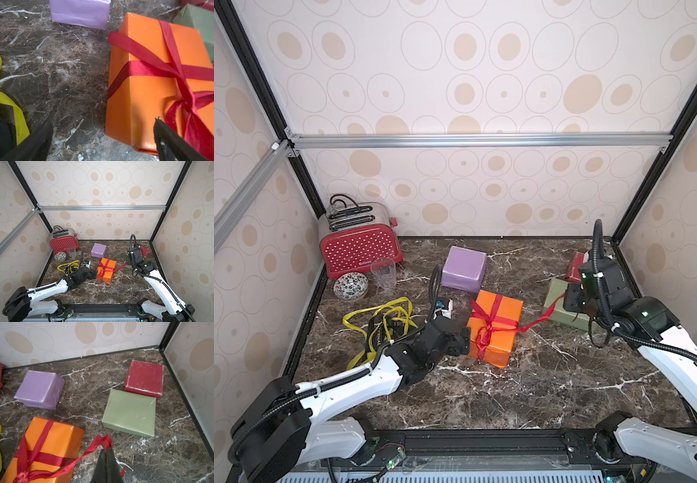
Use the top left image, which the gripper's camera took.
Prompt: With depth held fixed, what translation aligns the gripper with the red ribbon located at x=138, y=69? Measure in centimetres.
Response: 4.4 to the right, 2.5 up

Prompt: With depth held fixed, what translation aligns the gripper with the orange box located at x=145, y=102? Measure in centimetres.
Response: 4.7 to the right, 0.2 up

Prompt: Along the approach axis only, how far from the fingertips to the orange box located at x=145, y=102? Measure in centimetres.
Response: 2.5

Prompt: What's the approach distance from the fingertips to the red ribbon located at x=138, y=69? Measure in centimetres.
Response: 5.3

